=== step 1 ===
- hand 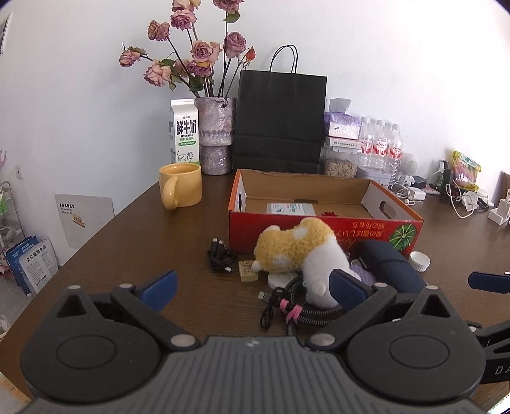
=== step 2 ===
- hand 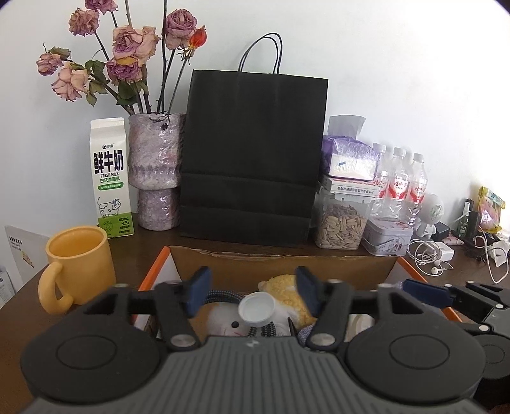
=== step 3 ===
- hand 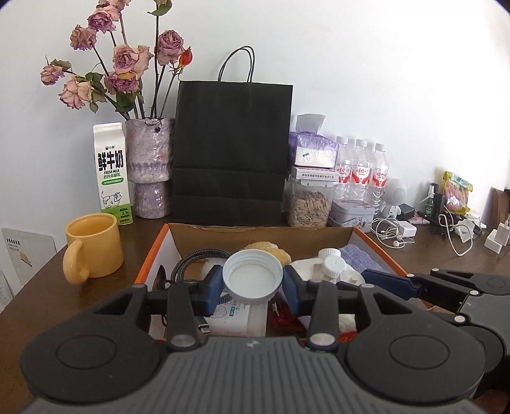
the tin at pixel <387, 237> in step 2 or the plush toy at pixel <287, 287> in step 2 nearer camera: The plush toy.
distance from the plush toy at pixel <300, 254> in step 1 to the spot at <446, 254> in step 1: 14 inches.
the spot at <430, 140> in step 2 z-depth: 19 inches.
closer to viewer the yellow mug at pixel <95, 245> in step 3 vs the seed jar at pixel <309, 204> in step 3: The yellow mug.
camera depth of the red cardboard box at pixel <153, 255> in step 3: 11 inches.
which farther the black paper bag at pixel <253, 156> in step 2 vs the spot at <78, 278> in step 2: The black paper bag at pixel <253, 156> in step 2.
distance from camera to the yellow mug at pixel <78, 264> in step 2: 9 inches.
